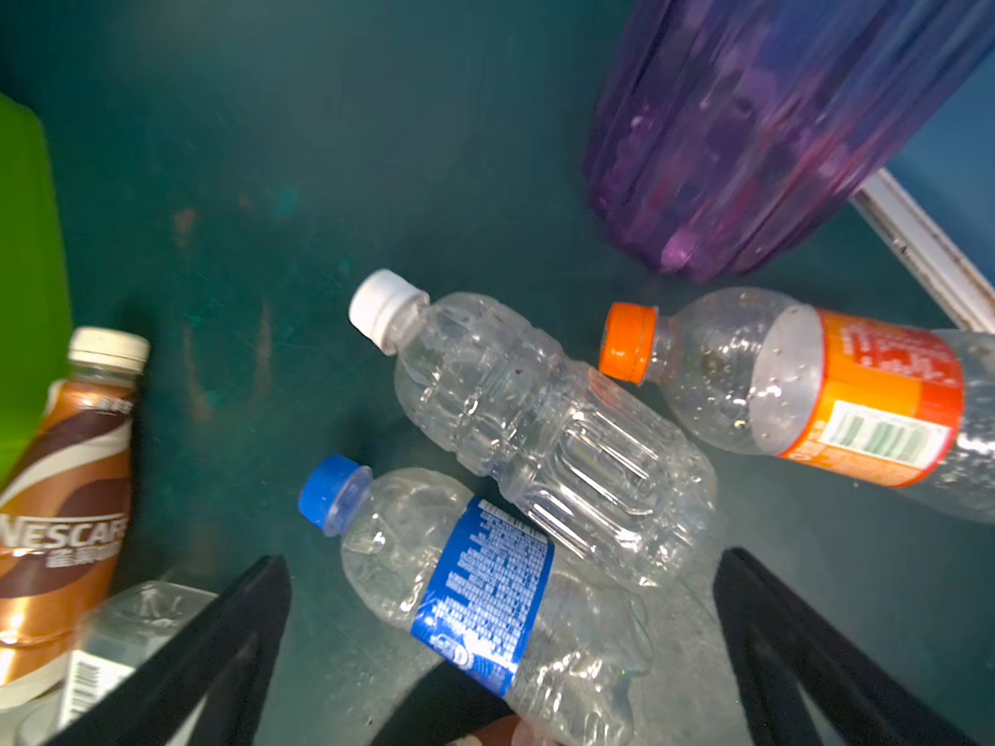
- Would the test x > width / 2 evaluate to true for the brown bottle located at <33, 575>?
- No.
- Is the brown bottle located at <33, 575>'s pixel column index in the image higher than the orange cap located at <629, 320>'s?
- No.
